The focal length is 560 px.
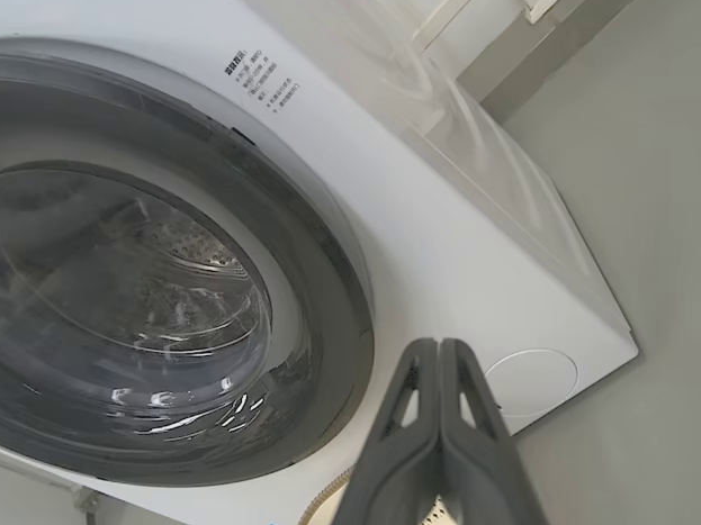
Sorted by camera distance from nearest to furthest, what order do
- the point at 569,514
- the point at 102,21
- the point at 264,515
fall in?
the point at 102,21 < the point at 569,514 < the point at 264,515

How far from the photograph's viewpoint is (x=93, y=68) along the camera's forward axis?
1.179 ft

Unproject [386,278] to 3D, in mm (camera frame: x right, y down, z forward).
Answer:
(34, 15, 494)

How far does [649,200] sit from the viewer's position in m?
0.657

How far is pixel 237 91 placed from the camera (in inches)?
16.14

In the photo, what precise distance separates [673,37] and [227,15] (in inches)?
30.11

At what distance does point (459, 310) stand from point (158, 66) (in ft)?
1.040

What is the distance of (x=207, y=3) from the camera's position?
0.377 meters

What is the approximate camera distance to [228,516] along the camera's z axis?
718 mm

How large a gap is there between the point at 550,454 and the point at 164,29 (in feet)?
1.727

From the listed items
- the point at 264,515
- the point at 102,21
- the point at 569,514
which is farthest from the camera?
the point at 264,515

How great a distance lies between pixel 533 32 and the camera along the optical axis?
1.086 meters

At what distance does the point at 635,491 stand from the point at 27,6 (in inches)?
23.66

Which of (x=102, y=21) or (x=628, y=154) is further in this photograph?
(x=628, y=154)

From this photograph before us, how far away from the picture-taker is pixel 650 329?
21.54 inches

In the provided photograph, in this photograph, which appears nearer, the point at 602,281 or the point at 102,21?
the point at 102,21

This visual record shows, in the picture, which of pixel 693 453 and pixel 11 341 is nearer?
pixel 693 453

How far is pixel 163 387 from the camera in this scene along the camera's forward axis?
23.30 inches

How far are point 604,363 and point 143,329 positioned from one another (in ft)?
1.535

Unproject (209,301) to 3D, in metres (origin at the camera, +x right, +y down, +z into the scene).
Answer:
(-0.131, 0.039, 0.549)

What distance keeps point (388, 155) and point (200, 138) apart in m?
0.137

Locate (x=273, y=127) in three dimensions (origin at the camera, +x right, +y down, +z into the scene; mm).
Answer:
(-55, -100, 422)

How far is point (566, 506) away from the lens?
516 mm
